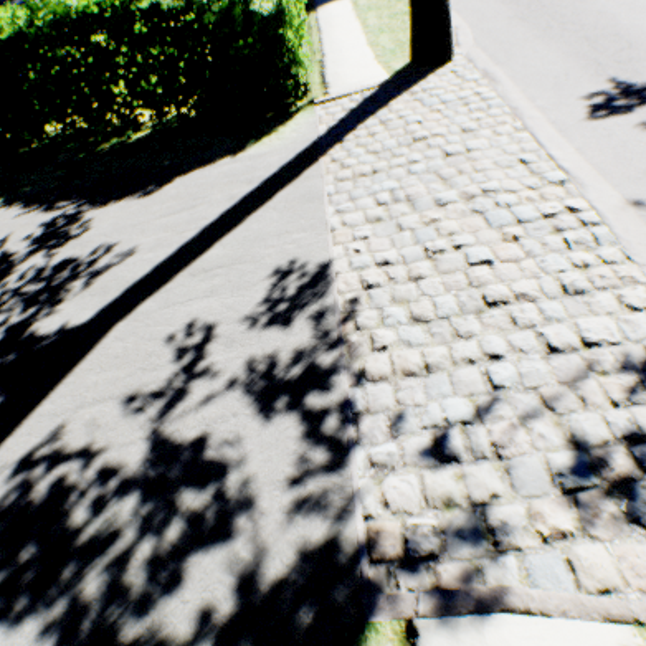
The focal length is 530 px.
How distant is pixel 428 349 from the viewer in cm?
544

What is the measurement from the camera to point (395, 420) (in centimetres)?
490

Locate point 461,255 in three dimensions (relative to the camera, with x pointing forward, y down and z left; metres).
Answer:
(6.43, -0.82, -1.63)

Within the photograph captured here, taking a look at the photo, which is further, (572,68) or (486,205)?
(572,68)

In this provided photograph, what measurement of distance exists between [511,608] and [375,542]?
99 cm

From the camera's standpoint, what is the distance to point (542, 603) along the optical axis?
3.58 metres

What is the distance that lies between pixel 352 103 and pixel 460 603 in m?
9.54

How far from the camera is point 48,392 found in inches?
236

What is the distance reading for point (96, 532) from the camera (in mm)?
4564

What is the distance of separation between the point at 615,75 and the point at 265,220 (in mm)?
6634

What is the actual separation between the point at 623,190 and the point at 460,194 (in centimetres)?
194

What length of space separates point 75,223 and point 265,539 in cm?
721

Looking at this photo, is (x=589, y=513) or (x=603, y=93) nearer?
(x=589, y=513)

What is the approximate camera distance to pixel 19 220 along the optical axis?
9.69 m

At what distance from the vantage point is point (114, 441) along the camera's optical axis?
5280 mm

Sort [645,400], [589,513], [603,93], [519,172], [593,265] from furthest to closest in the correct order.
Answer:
[603,93] → [519,172] → [593,265] → [645,400] → [589,513]

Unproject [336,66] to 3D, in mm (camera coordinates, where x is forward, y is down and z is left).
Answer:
(12486, -6128, -274)

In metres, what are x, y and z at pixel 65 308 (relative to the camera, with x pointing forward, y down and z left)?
(7.22, -0.22, 3.67)

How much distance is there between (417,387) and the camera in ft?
16.8

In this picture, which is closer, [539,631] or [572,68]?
[539,631]

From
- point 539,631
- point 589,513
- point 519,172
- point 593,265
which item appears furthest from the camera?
point 519,172

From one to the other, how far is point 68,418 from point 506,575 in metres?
4.49

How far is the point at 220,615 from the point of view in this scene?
391 cm
